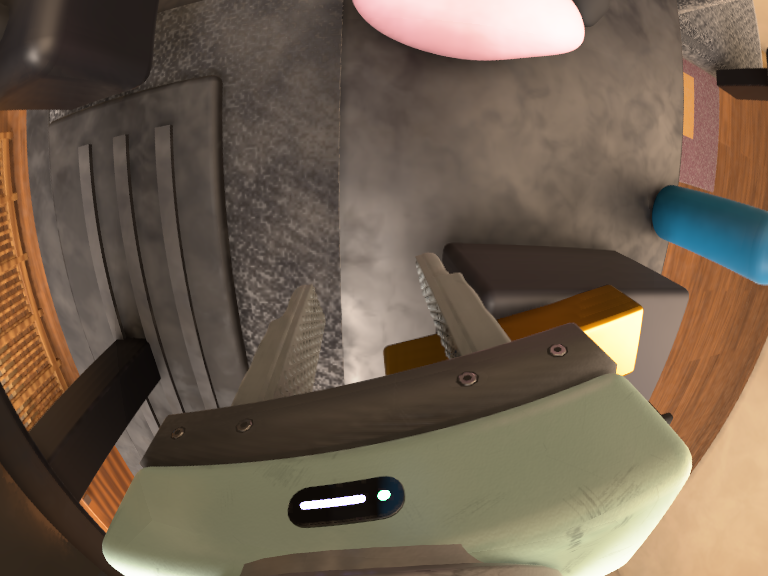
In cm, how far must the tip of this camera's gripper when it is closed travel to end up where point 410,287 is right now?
13.6

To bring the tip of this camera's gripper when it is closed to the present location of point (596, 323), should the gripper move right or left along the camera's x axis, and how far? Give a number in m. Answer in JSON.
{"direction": "right", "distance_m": 0.127}

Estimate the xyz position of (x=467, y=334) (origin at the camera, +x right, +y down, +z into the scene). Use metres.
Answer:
(0.025, 0.014, 0.100)

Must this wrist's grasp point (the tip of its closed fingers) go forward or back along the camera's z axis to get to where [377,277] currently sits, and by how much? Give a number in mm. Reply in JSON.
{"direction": "forward", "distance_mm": 126}

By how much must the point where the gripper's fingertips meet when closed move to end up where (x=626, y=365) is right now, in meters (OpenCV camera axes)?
(0.163, 0.049, -0.008)

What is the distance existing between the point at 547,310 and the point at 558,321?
1.4cm

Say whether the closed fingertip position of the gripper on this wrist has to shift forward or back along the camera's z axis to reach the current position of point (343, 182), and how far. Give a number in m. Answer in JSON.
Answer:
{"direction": "forward", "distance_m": 0.092}

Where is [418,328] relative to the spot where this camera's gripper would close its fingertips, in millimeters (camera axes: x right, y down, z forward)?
(42, 39, 148)

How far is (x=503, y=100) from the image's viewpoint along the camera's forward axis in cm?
25.6

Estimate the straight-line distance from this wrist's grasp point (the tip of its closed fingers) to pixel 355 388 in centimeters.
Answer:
11.4

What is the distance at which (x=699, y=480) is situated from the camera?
1.91m

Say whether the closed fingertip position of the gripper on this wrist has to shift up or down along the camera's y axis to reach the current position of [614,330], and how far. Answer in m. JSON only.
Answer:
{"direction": "down", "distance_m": 0.024}

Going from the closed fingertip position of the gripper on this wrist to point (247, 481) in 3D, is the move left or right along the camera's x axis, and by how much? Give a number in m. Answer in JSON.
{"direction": "left", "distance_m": 0.017}

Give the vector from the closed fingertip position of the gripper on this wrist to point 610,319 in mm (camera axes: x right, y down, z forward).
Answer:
(136, 17, -21)

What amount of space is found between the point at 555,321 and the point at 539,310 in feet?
0.05

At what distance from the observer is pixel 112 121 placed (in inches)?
8.54

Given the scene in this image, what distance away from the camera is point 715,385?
60.91 inches

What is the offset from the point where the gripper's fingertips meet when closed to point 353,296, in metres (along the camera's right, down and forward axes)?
(-0.020, 0.007, 0.132)

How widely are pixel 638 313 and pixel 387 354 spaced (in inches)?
6.02

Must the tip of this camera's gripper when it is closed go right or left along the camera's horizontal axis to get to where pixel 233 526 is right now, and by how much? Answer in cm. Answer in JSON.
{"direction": "left", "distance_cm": 1.7}
